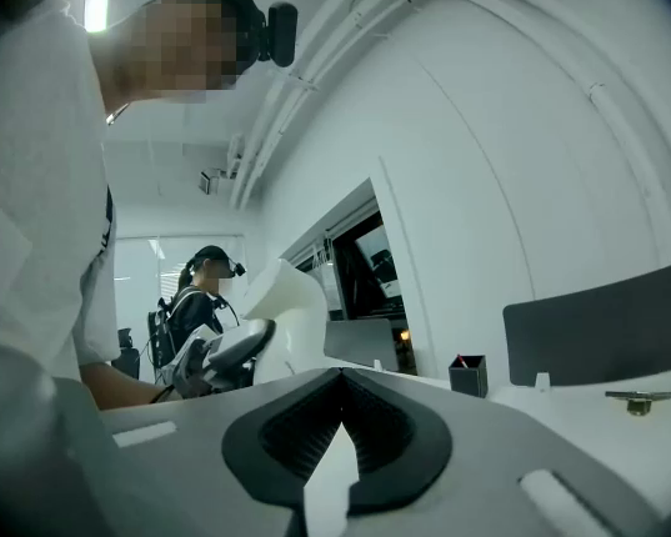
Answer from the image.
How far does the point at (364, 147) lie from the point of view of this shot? 1070 millimetres
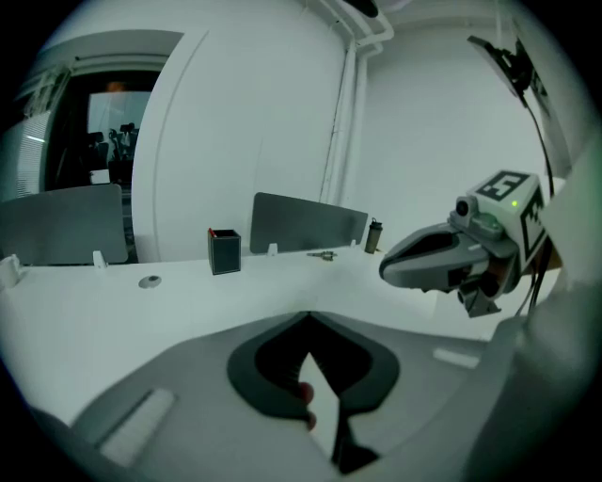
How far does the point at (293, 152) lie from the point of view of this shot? 764 millimetres
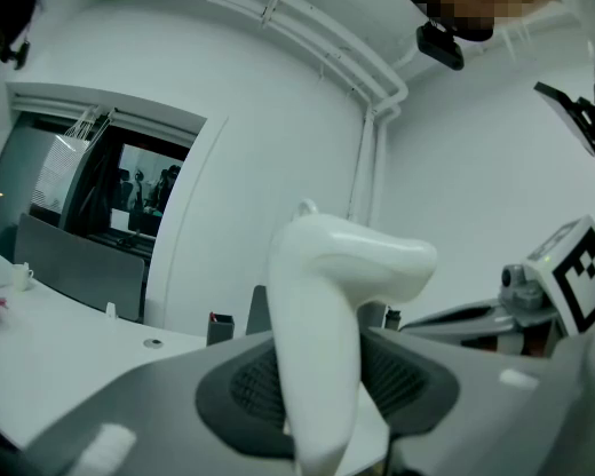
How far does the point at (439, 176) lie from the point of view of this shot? 939 millimetres
